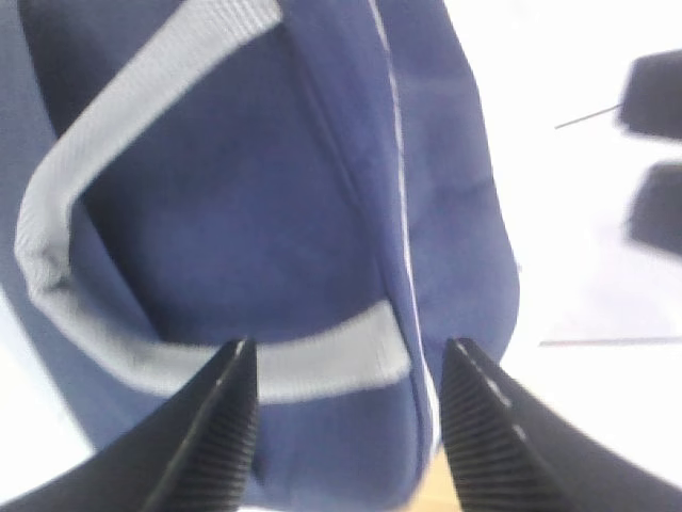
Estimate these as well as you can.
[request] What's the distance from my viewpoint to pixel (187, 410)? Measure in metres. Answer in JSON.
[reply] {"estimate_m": 0.085}
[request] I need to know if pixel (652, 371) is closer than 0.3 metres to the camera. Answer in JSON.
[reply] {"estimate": false}
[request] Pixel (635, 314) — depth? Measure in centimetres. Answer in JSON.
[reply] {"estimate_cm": 57.5}
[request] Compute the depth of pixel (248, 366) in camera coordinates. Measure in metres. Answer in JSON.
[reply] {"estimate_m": 0.106}
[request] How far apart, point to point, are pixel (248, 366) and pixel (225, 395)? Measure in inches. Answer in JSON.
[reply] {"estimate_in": 0.6}
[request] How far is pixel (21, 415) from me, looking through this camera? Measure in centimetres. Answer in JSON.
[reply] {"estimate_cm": 22.8}
